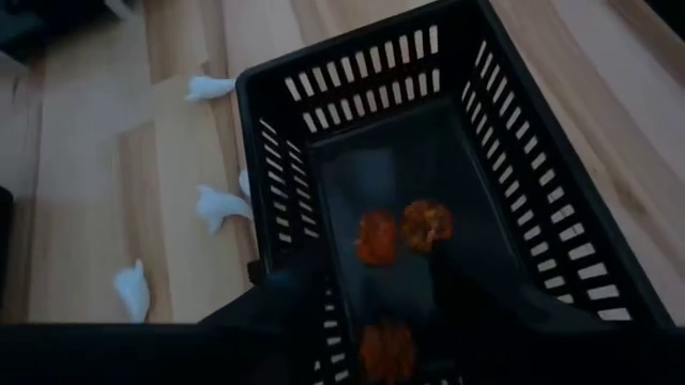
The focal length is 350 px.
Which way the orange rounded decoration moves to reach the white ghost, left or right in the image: left.
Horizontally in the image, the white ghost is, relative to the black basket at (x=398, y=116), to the left.
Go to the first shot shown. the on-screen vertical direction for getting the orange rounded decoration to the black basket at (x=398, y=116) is up
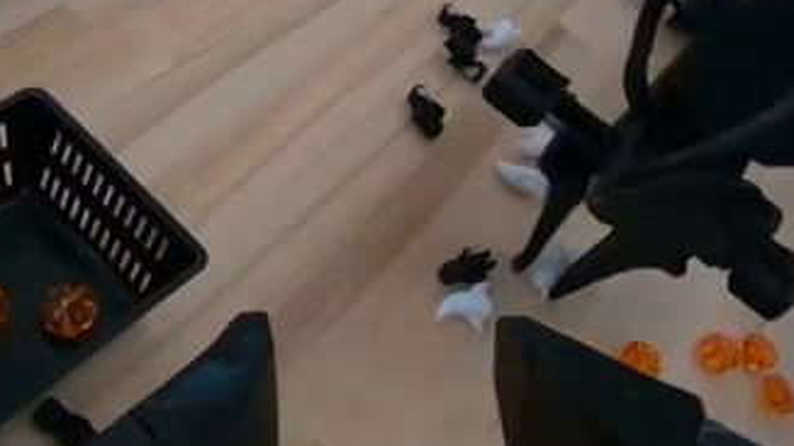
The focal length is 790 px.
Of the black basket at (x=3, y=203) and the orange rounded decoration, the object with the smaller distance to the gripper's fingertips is the black basket.
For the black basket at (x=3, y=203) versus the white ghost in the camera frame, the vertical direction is up.
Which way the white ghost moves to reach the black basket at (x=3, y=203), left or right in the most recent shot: left.
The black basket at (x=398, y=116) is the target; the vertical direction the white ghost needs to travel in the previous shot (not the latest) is up.
